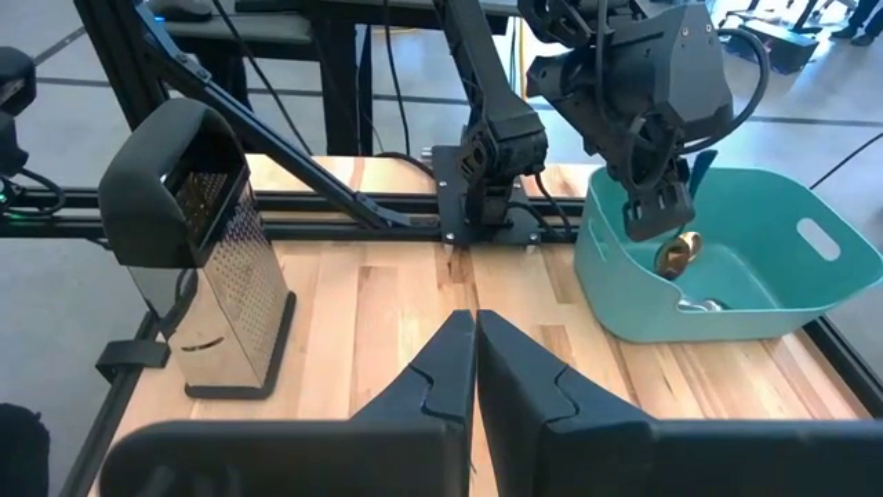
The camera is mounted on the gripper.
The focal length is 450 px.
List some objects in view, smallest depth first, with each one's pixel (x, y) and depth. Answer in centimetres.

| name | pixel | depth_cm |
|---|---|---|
| metal box grater | [186, 227] | 27.5 |
| metal spoon | [685, 304] | 52.6 |
| teal plastic bin | [774, 258] | 55.0 |

